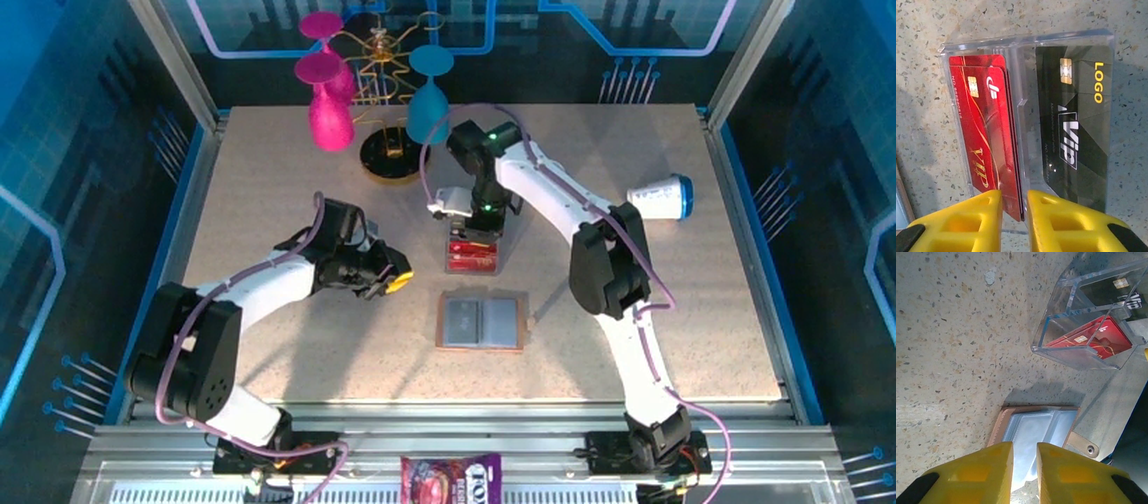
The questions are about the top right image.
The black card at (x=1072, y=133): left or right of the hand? Right.
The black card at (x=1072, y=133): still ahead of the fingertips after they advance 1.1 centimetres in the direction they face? Yes.
